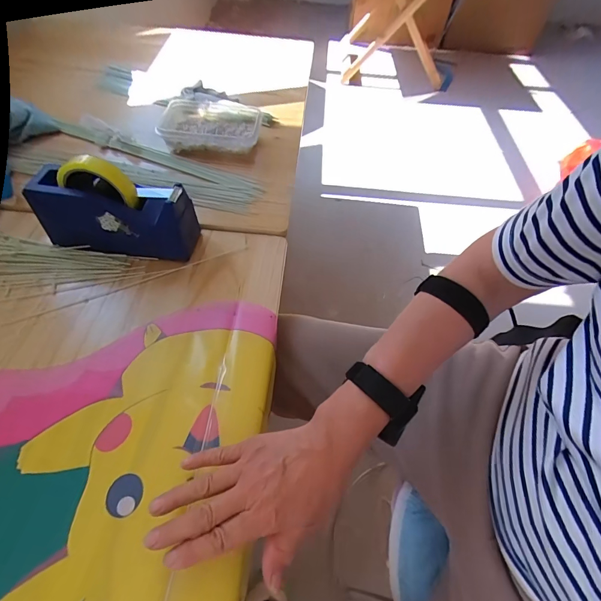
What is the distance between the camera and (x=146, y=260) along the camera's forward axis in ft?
1.719

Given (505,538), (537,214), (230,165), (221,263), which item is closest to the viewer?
(537,214)

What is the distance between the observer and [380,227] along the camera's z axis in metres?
1.404

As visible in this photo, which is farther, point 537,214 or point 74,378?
point 74,378

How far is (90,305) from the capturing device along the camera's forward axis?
0.478m

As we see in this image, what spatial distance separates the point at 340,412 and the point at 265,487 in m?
0.089

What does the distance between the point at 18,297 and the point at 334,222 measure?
3.517 ft

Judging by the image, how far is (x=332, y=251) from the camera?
1347 millimetres

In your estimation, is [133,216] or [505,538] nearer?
[505,538]

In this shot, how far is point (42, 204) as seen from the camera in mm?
474

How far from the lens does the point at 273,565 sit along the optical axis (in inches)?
11.67

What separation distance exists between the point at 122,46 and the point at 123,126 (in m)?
0.325

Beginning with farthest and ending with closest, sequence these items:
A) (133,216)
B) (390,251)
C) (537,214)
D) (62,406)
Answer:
(390,251) > (133,216) > (62,406) > (537,214)

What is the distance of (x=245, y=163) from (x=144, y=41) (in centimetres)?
58.4

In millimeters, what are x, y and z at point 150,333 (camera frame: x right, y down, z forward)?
(-190, 41, 457)

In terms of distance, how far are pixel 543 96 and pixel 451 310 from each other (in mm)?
2267

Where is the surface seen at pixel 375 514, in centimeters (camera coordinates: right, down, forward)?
(16.8, 47.7, 80.9)

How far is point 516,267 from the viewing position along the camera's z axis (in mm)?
287

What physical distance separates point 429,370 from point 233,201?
420 mm

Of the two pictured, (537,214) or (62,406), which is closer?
(537,214)

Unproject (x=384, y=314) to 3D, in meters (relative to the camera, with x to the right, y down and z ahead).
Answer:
(0.314, 0.053, 1.349)

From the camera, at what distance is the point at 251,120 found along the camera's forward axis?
72.2cm

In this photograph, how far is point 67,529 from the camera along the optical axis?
336mm
